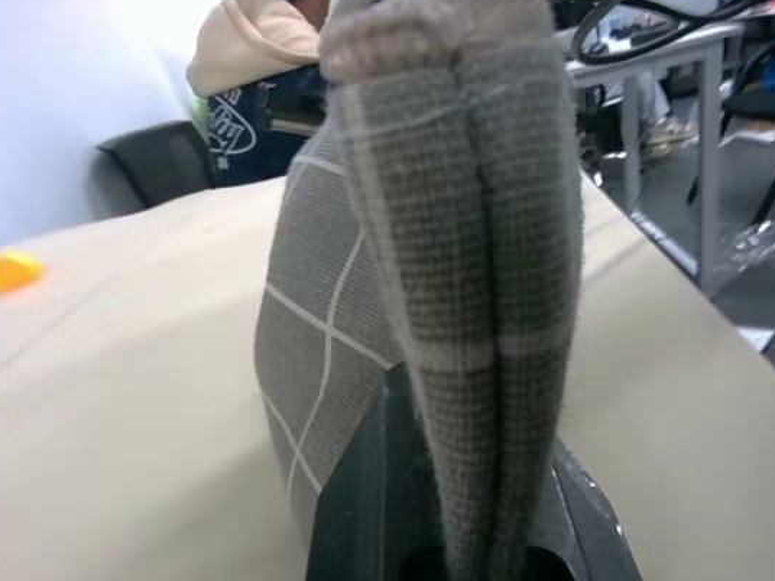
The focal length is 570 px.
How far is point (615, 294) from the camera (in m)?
0.26
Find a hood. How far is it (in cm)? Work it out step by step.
Pixel: (253, 38)
Endpoints: (197, 51), (302, 19)
Size in pixels = √((302 - 197)² + (51 - 19)²) = 110 px
Actual size ≈ 19.1 cm
Depth = focal length × actual size / size in pixels = 570 × 19.1 / 110 = 99.0 cm
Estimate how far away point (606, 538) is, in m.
0.07
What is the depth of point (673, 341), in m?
0.21
